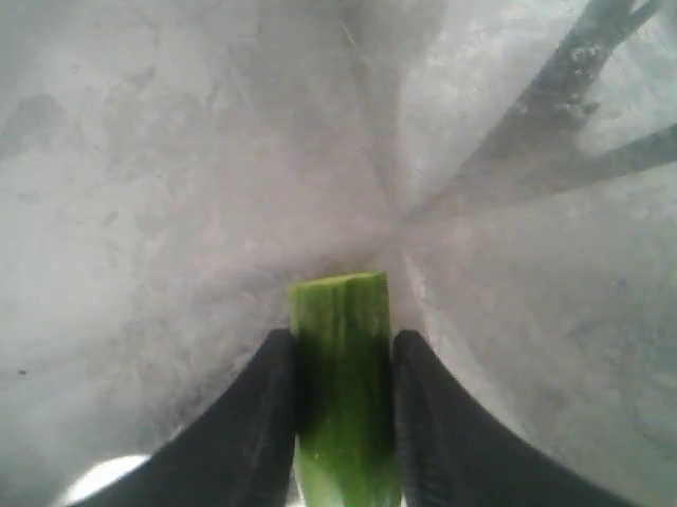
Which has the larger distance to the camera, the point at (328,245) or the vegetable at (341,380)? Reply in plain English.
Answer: The more distant is the point at (328,245).
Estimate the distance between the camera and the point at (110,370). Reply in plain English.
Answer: 13.8 centimeters from the camera.
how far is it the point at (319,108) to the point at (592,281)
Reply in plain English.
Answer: My estimate is 9.4 centimeters.
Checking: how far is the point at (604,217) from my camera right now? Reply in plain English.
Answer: About 15.5 centimeters.
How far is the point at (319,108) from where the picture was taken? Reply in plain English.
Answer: Looks like 15.3 centimeters.
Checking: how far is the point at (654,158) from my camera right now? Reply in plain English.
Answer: The depth is 15.8 centimeters.
